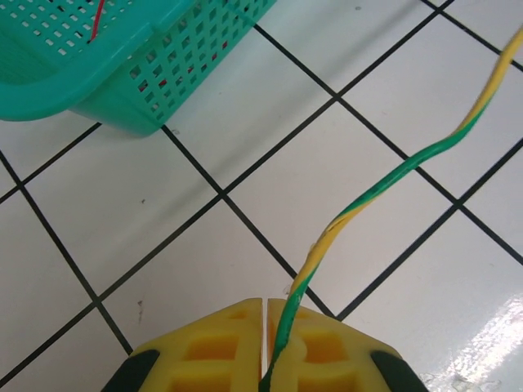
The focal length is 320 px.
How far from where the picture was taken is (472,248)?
0.598ft

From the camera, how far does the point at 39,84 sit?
10.9cm

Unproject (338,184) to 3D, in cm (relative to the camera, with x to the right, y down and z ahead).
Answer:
(4.8, -0.8, 19.9)

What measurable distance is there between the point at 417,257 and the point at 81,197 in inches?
8.38

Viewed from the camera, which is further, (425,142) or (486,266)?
(425,142)

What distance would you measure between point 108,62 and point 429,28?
0.707 ft

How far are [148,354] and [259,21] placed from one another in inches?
9.35

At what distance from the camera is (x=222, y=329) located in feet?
0.240

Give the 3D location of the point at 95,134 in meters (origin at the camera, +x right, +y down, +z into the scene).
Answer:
(-0.115, -0.044, 0.224)

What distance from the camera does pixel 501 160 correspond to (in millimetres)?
194

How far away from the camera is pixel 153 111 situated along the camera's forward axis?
0.623 ft

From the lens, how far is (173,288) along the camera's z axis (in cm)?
19.2

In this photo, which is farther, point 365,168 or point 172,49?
point 365,168

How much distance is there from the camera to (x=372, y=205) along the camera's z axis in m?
0.194

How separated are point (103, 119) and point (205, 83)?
3.39 inches

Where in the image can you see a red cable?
(97, 20)

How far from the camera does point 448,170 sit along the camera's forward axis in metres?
0.195

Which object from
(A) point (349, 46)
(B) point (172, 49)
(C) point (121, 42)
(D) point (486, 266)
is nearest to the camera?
(C) point (121, 42)
